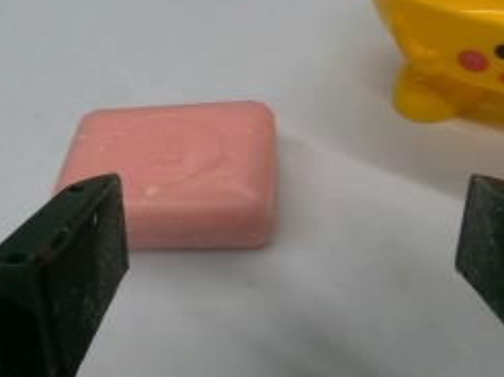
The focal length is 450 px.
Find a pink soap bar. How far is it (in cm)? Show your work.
Location: (175, 173)
Edges: (57, 181), (277, 173)
Span in pixels = √((277 - 57)² + (181 - 173)²) = 220 px
Real span ≈ 7.5 cm
Depth = focal length · real span / span in pixels = 450 · 7.5 / 220 = 15.3 cm
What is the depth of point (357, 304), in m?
0.144
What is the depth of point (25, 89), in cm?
23.3
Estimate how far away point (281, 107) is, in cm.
20.1
